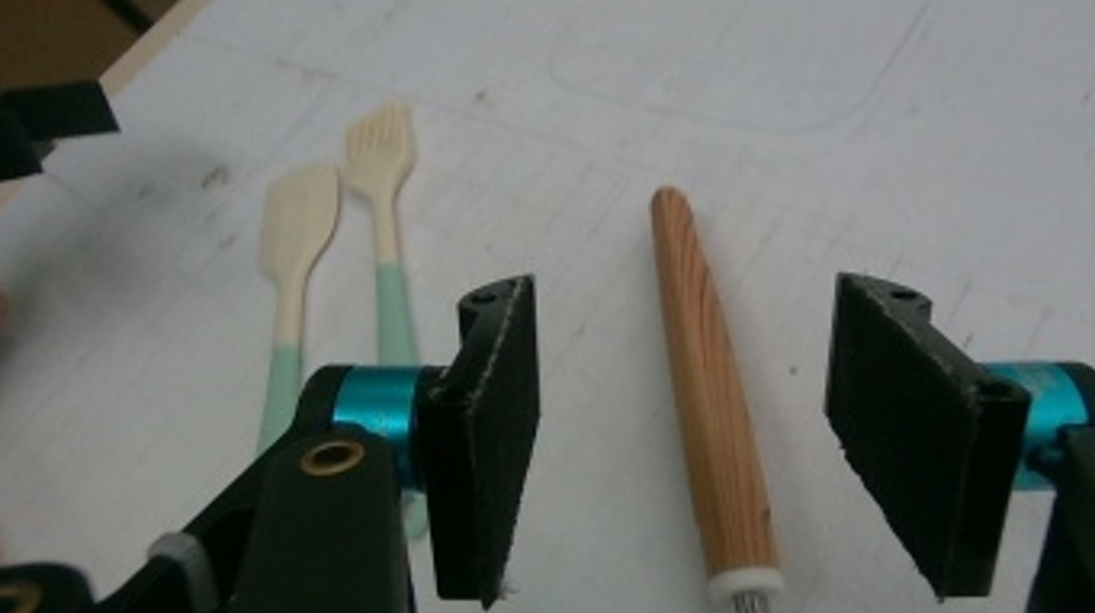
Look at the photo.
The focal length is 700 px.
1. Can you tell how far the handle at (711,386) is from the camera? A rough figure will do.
It's about 18 centimeters away.
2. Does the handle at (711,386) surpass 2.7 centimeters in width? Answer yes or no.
No.
